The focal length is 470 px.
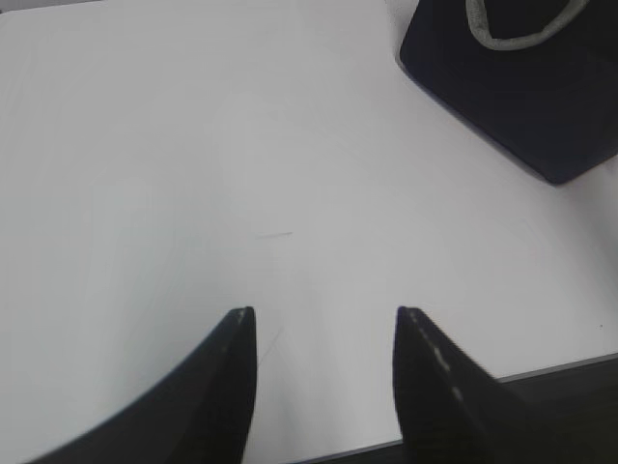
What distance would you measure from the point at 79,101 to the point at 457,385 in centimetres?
57.6

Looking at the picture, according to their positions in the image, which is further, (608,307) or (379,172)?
(379,172)

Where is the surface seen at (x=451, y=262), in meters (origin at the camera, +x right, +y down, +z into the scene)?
(0.125, 0.041, 0.417)

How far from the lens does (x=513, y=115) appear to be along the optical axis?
0.463 metres

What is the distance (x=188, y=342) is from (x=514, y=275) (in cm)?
27.7

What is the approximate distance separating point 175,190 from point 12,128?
0.215 m

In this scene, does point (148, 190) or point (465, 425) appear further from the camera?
point (148, 190)

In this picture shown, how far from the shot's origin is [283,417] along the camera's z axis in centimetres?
34.5

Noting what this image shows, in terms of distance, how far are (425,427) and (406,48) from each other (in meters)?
0.523

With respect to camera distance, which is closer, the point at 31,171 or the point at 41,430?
the point at 41,430

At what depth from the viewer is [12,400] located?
355 mm

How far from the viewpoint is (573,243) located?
42.7 cm

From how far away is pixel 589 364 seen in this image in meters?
0.364

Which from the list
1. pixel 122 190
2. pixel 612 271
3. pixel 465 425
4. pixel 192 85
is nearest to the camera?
pixel 465 425

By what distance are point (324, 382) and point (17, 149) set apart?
0.405m

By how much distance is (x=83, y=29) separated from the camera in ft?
2.105

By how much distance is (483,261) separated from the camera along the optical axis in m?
0.417

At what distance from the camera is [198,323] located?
0.389 m

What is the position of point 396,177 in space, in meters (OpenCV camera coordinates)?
(0.088, -0.039, 0.477)

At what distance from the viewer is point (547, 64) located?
16.34 inches

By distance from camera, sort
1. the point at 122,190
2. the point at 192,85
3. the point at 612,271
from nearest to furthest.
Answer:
the point at 612,271
the point at 122,190
the point at 192,85

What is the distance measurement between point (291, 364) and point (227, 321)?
0.277m

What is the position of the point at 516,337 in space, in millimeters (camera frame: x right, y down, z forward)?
(163, 96, 376)
